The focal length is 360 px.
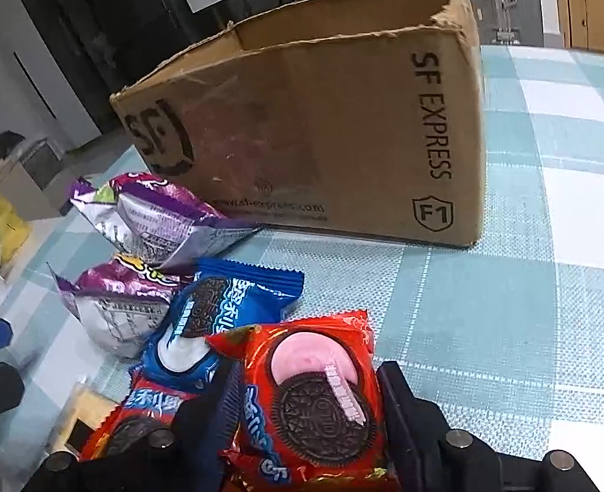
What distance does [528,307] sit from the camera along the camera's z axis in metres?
0.14

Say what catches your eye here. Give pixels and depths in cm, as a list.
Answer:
- open SF cardboard box [321, 124]: 15.8 cm
- red Oreo pack [321, 405]: 9.9 cm
- blue Oreo pack [222, 311]: 15.8 cm

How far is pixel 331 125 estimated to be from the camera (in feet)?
0.51

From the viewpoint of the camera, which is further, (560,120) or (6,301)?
(6,301)

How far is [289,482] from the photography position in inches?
3.41

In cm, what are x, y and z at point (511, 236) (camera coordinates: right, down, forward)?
(11.5, -0.8, 17.3)

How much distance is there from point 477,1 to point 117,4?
2180 mm

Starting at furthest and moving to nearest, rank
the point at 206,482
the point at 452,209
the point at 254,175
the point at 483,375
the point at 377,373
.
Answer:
the point at 254,175 → the point at 452,209 → the point at 483,375 → the point at 377,373 → the point at 206,482

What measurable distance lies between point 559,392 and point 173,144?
9.81 inches

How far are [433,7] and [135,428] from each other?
0.33m

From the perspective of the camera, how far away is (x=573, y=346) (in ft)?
0.39

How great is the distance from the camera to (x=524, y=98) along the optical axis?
26.8 centimetres

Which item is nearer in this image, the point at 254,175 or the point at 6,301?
the point at 254,175

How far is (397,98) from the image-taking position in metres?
0.13

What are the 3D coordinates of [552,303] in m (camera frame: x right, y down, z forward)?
(0.119, 0.024, 0.138)

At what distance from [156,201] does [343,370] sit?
0.445 feet

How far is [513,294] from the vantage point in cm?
15.0

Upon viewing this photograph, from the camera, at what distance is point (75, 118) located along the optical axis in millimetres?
2847
